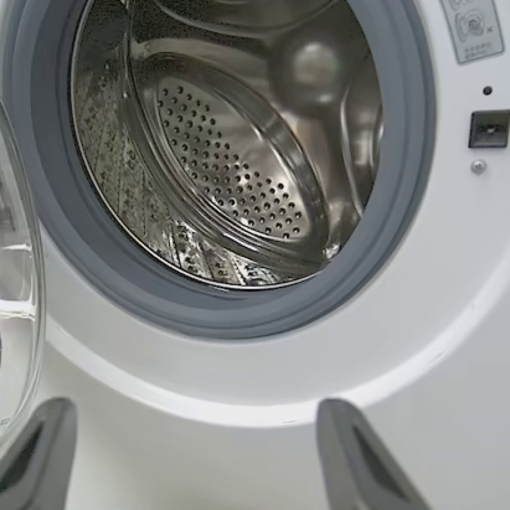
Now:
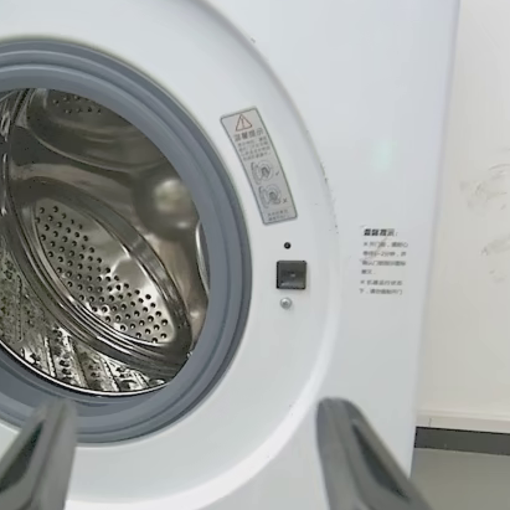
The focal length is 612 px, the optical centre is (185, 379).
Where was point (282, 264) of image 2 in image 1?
[478, 116]
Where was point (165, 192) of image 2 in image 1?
[308, 59]
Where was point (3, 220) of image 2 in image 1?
[124, 105]
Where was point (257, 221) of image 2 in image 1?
[449, 60]
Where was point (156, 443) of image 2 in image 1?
[303, 339]
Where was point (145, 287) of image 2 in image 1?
[278, 175]
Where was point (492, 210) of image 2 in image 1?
out of view
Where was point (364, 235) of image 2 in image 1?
out of view
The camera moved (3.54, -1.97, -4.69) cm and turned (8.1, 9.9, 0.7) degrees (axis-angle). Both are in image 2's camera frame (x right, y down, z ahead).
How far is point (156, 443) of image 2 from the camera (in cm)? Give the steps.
In image 1: (303, 339)
Lens distortion: small
Corrected for the turn = (303, 339) rotated by (-8.1, -9.9, -0.7) degrees = (196, 425)
Parallax in x = 196 - 156 = 40 px
Pixels from centre = 196 - 185 = 11 px
Depth = (focal length · move right - pixels from centre · move ahead) / parallax = (612 · 3.54 - 11 · (-4.69)) / 40 = (2166.48 - (-51.59)) / 40 = 2218.07 / 40 = 55.5 cm
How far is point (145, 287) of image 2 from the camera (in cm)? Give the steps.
In image 1: (278, 175)
Lens distortion: small
Corrected for the turn = (278, 175) rotated by (-8.1, -9.9, -0.7) degrees = (168, 269)
Parallax in x = 168 - 145 = 23 px
Pixels from centre = 168 - 185 = -17 px
Depth = (focal length · move right - pixels from centre · move ahead) / parallax = (612 · 3.54 - (-17) · (-4.69)) / 23 = (2166.48 - 79.73) / 23 = 2086.75 / 23 = 90.7 cm
